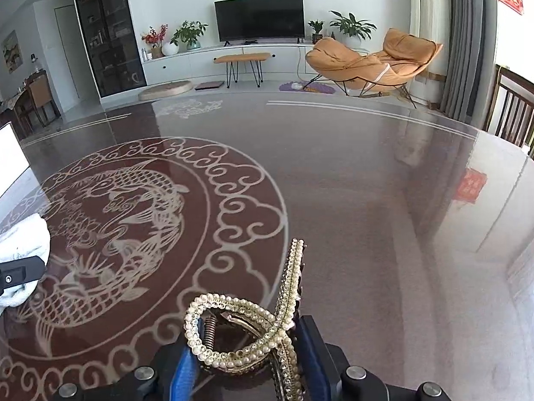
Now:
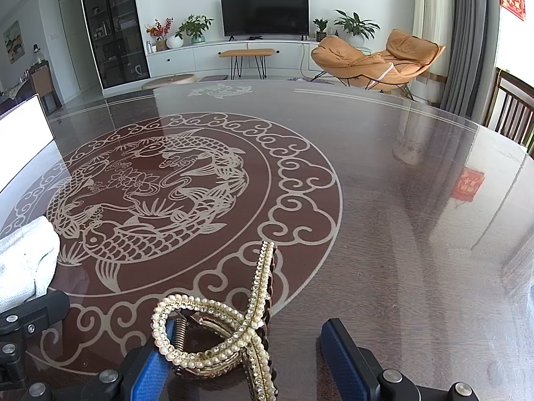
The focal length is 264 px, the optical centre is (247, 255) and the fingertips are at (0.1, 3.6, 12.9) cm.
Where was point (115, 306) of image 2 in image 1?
[48, 372]
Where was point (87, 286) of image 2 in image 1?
[29, 346]
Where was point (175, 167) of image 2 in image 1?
[117, 212]
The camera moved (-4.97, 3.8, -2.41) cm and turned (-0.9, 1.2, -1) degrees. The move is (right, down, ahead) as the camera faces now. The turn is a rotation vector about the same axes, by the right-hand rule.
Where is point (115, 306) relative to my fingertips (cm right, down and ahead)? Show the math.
Same point in image 1: (48, 372)
Lens distortion: too large to triangulate
Depth by eye ≈ 13.9 cm
Right of the camera ≈ -7.7 cm
Down from the camera ≈ 3.0 cm
Offset = (right, down, depth) - fingertips = (-7.7, 3.0, 13.9) - (0.1, 3.6, 12.9) = (-7.8, -0.6, 1.0) cm
If I closed now, would that point be between the fingertips? no
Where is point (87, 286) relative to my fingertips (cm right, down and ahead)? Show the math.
Same point in image 1: (29, 346)
Lens distortion: too large to triangulate
Depth by eye ≈ 14.9 cm
Right of the camera ≈ -10.5 cm
Down from the camera ≈ 2.1 cm
Offset = (right, down, depth) - fingertips = (-10.5, 2.1, 14.9) - (0.1, 3.6, 12.9) = (-10.6, -1.5, 2.0) cm
If I closed now, would that point be between the fingertips? no
